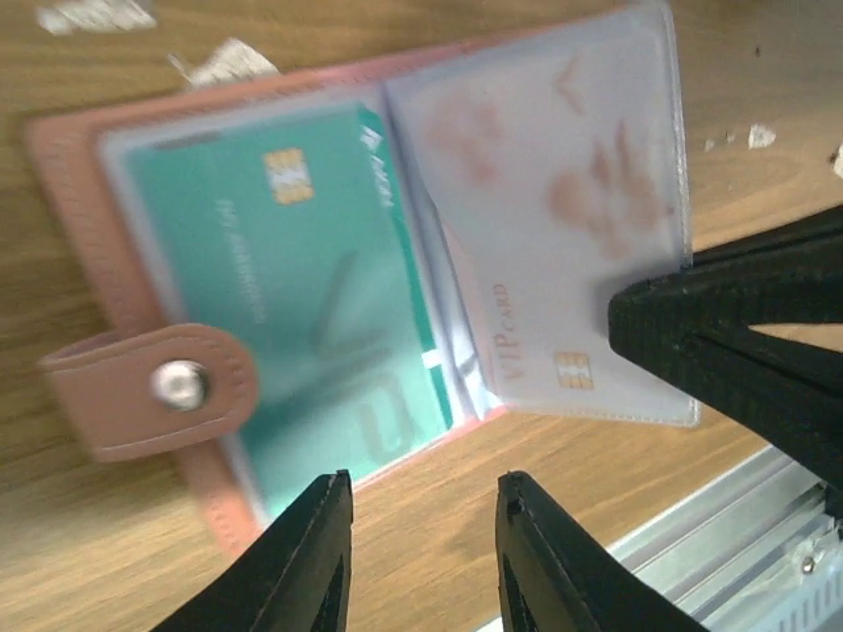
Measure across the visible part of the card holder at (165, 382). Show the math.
Real size ≈ 12.9 cm
Edge pixels: (60, 351), (686, 232)
Size in the image = √((686 − 60)² + (351 − 232)²) = 637 px
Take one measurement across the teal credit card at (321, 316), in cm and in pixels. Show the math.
Real size ≈ 8.9 cm
Edge pixels: (245, 125), (381, 467)
Size in the image = √((381 − 245)² + (467 − 125)²) = 368 px
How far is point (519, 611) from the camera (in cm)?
8.5
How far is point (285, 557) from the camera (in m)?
0.065
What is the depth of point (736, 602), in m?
0.246
